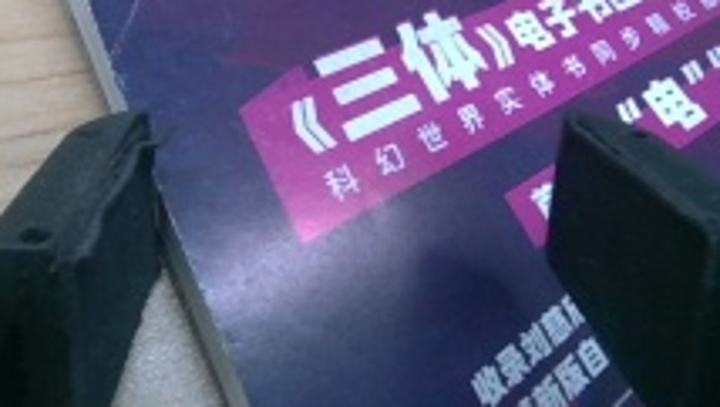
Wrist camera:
Prompt: distance camera pixel <516, 68>
Response: 138 millimeters

Prompt: Depth estimate for pixel <486, 92>, please.
Response: 133 millimeters

Prompt: What's the z-distance of pixel <465, 381> from the camera?
Response: 106 millimeters

Prompt: Okay, pixel <657, 95> versus pixel <614, 237>: which one's closer to the camera?
Response: pixel <614, 237>

